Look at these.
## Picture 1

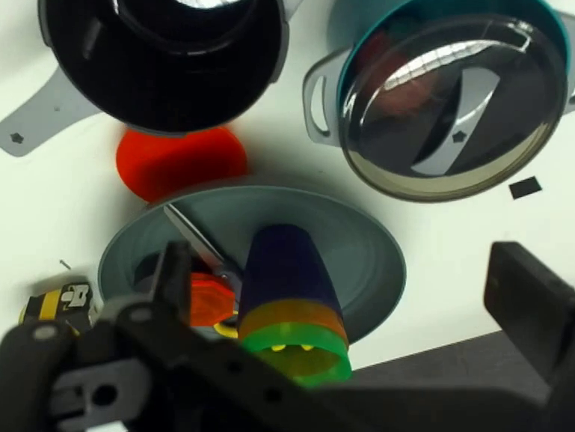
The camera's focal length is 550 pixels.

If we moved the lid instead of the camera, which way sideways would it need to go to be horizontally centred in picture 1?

Left.

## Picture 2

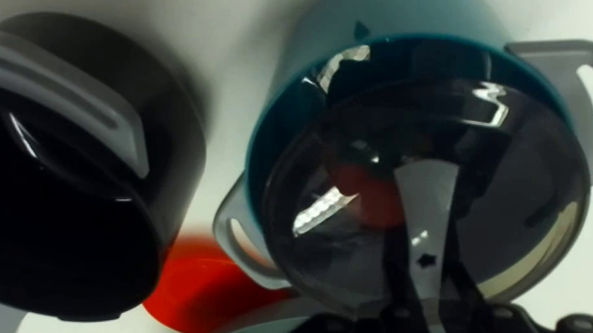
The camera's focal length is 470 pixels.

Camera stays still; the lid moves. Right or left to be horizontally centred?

Left.

